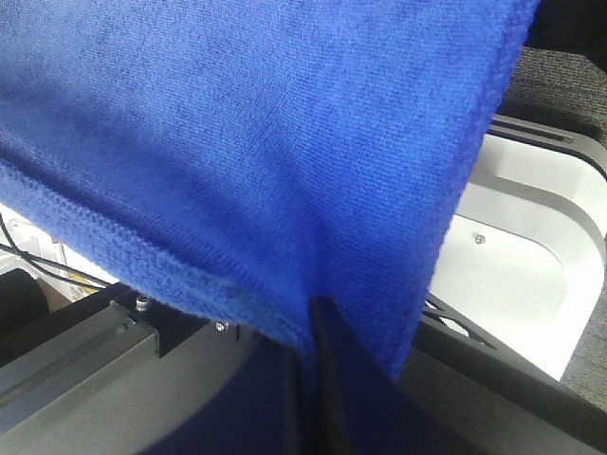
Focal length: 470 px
### Compared with point (574, 315), is point (66, 390) farther from the camera? (Y/N)
N

### i need the depth for point (572, 212)
[inches]
about 17.0 inches

### I want to know how far point (560, 195) is from point (582, 237). [inches]
about 1.9 inches

### nearer the camera? point (500, 431) or point (560, 195)
point (500, 431)

### Work out how far point (493, 247) is from the camera's viewpoint. [inches]
about 17.2 inches

### Say the depth of point (582, 237). [inches]
about 16.6 inches

